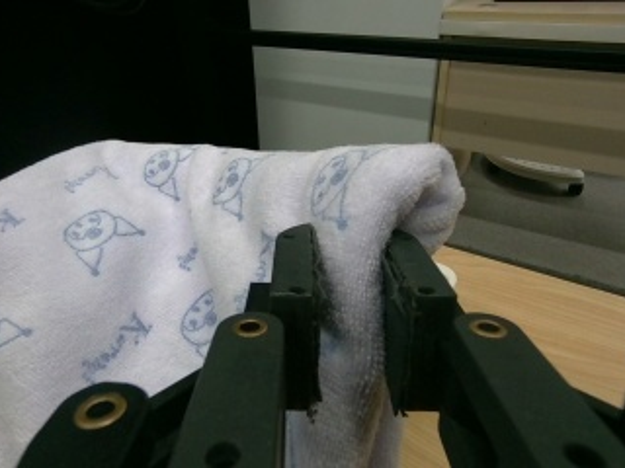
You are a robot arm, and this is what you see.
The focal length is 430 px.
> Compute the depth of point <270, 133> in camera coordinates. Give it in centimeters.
168.5 centimeters
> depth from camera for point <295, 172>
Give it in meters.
0.137 meters
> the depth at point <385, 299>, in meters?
0.092 meters
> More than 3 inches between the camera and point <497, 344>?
No
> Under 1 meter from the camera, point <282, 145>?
No
